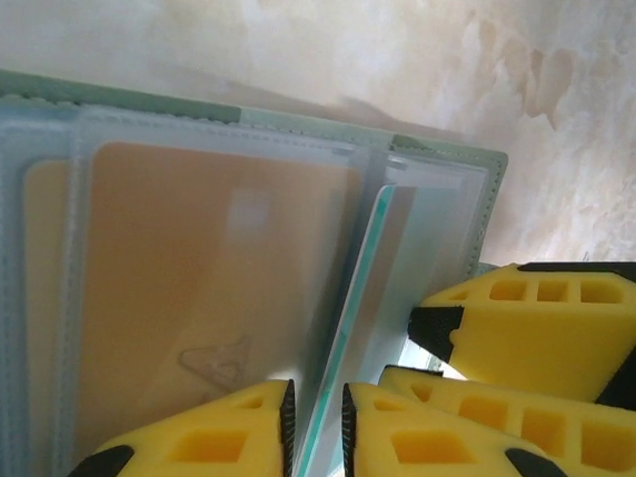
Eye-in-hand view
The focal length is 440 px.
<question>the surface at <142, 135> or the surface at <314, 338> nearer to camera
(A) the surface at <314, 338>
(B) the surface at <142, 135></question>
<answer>(B) the surface at <142, 135></answer>
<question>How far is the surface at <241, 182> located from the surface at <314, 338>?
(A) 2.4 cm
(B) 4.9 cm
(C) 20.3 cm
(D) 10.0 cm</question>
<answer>(B) 4.9 cm</answer>
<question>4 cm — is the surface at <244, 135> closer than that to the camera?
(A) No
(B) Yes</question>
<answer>(A) No</answer>
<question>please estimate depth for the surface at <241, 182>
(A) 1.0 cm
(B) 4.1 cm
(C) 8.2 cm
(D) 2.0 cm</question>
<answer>(C) 8.2 cm</answer>
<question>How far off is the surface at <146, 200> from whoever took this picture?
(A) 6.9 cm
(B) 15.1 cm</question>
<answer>(A) 6.9 cm</answer>
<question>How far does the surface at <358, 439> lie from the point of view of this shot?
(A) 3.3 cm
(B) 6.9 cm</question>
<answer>(B) 6.9 cm</answer>
